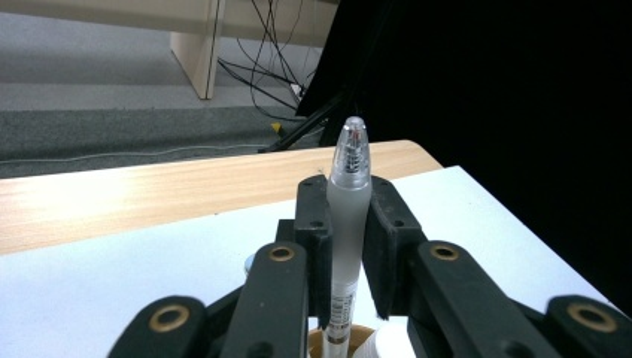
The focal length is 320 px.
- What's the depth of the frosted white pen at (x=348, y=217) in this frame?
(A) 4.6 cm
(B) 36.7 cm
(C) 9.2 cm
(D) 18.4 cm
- C
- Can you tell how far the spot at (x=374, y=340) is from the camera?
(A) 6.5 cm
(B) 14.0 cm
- B
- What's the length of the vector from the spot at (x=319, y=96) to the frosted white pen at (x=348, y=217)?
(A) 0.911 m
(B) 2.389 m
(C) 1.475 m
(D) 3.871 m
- C
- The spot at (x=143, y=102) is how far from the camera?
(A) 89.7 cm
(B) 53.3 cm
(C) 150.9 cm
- C
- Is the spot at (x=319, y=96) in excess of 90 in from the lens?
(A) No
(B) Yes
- A
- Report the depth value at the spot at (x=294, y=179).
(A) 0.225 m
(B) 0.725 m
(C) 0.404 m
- C
